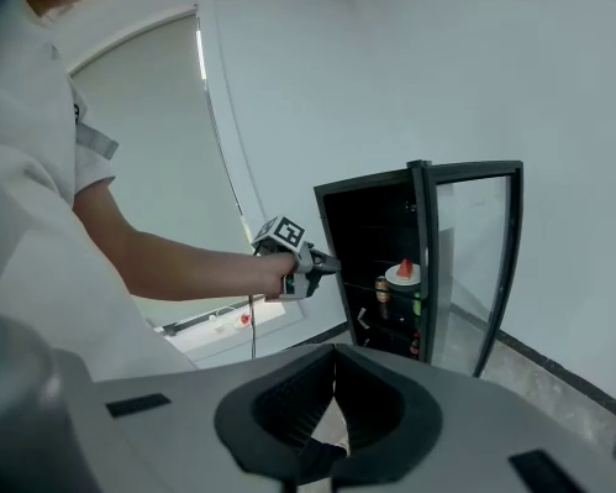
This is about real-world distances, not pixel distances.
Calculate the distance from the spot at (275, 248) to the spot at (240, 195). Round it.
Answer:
68 cm
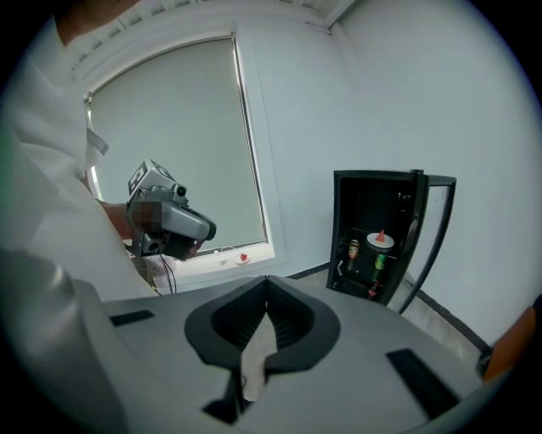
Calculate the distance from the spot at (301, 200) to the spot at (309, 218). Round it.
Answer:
19 cm
